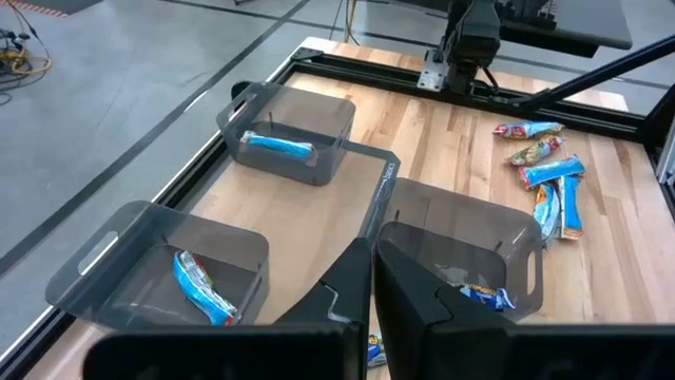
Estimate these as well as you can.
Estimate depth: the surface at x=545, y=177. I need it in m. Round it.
0.5

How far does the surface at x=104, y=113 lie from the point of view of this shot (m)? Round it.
2.1

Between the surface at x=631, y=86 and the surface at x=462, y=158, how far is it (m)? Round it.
2.5

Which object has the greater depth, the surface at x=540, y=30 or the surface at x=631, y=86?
surface at x=631, y=86

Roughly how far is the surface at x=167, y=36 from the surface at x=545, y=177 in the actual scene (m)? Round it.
3.1

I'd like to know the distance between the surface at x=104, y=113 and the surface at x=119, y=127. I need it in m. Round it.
0.2

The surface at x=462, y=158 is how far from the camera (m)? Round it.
0.6

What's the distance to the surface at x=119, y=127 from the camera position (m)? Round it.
2.0

